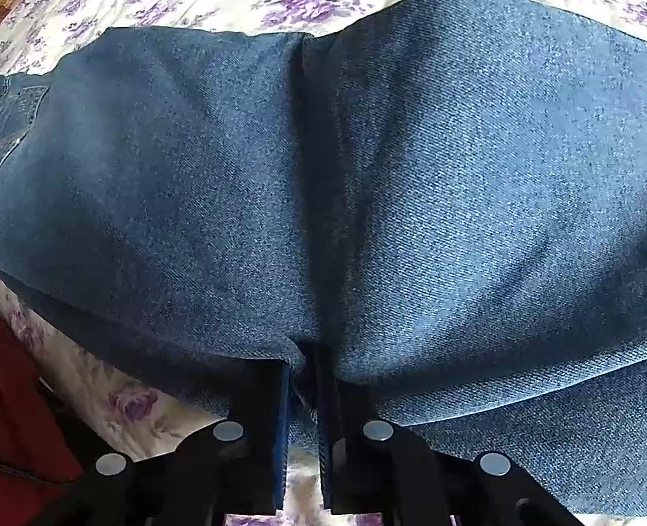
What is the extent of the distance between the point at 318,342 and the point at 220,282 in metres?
0.036

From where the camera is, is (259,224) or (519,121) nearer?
(519,121)

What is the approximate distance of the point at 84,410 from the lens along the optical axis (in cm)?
13.0

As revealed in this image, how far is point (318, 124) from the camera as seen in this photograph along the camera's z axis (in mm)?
113

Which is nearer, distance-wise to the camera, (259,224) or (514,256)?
(514,256)

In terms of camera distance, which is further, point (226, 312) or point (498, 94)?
point (226, 312)

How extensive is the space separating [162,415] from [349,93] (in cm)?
12.4

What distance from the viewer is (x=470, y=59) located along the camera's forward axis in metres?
0.083

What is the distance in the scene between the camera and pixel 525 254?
0.097 m

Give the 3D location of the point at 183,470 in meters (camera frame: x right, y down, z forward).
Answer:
(-0.025, 0.039, 0.059)

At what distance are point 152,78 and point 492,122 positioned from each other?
0.435ft

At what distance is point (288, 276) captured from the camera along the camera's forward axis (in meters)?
0.115

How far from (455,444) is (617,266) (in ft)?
0.246

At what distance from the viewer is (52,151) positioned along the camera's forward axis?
0.448 feet

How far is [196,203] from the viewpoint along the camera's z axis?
122mm

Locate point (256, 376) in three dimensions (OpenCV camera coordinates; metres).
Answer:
(-0.018, 0.031, 0.099)

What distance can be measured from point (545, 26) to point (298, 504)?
0.164 metres

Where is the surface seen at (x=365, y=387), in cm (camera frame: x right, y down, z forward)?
(1.1, 3.3, 9.6)

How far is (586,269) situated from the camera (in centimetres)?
9.7

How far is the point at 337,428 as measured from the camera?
0.079 meters

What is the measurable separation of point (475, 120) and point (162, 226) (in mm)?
103
